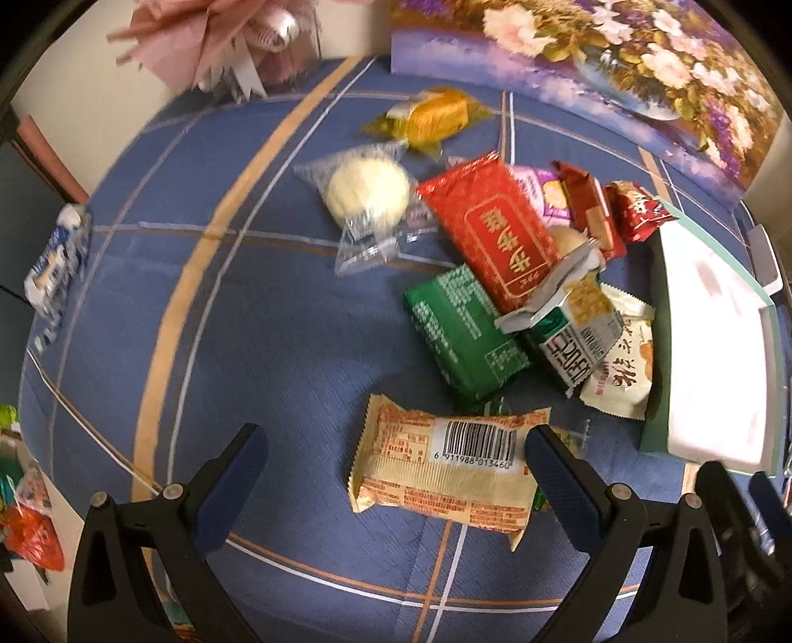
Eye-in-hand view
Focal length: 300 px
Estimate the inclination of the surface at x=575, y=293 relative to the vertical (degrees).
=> 56
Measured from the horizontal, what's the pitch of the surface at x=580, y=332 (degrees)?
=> 53
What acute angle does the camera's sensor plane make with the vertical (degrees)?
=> 70
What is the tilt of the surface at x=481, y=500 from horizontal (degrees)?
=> 24
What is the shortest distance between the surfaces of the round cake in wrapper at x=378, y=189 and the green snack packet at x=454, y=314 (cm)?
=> 4
